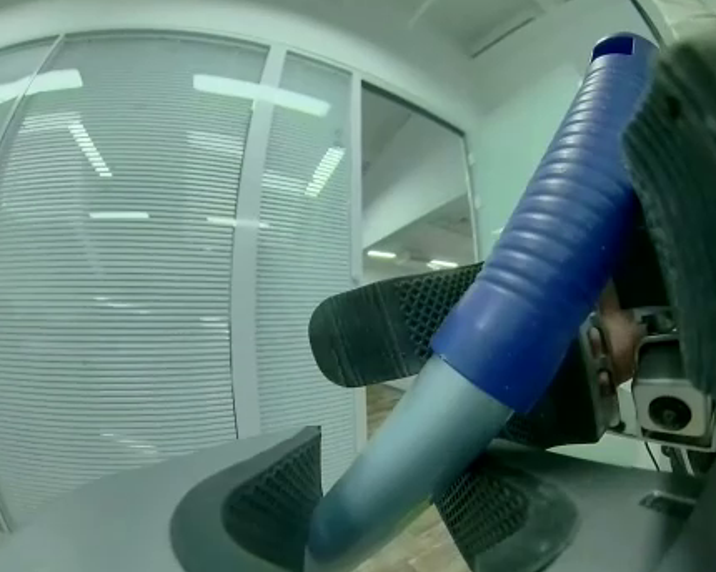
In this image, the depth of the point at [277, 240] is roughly 1060 mm.
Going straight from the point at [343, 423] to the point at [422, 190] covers 2824 mm.
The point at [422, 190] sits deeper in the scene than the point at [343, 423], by 1956 mm.
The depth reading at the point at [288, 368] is 1001 mm.
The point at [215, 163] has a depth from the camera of 988 mm.
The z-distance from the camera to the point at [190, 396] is 833 mm.
